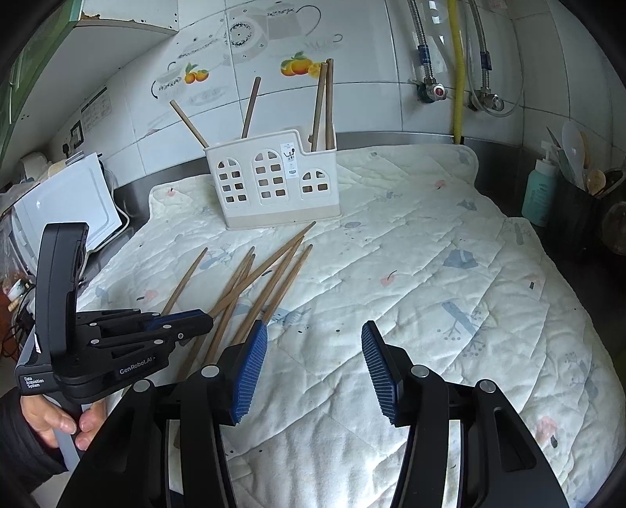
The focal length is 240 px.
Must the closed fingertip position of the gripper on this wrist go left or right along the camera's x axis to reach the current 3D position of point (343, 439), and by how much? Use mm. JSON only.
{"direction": "right", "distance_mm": 18}

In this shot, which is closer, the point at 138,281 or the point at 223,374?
the point at 223,374

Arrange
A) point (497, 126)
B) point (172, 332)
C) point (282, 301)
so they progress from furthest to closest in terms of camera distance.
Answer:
point (497, 126), point (282, 301), point (172, 332)

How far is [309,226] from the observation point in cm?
35.0

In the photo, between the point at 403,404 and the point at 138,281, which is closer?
the point at 403,404

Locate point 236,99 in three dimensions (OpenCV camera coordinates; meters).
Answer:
(-0.162, -0.355, 0.406)

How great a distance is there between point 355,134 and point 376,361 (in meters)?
0.454

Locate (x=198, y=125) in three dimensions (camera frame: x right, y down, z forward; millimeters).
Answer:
(-263, -326, 441)

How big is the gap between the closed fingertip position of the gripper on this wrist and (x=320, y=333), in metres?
0.068

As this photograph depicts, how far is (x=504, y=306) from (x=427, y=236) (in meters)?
0.143

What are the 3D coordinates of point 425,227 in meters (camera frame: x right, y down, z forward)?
(0.160, -0.054, 0.310)

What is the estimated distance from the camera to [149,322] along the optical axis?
172 millimetres

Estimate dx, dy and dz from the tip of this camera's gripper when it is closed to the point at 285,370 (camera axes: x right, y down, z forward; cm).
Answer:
(-2.2, 4.3, 4.1)

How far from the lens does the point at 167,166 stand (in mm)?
508

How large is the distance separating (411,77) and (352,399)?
53.3 cm

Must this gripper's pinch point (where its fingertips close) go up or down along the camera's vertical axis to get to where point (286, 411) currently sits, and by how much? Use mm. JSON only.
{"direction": "down", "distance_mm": 63}

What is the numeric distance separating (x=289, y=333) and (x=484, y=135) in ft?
1.828

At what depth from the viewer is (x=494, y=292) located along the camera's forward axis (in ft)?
0.632

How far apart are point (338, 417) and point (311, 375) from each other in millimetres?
40

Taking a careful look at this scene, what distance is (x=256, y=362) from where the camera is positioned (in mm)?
101

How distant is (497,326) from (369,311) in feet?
0.401

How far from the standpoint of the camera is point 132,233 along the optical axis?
530mm

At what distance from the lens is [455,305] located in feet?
0.630

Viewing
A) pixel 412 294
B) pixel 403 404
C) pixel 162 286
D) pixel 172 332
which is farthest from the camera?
pixel 162 286

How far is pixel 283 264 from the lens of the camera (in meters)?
0.276

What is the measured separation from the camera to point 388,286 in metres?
0.228

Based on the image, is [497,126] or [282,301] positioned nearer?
[282,301]
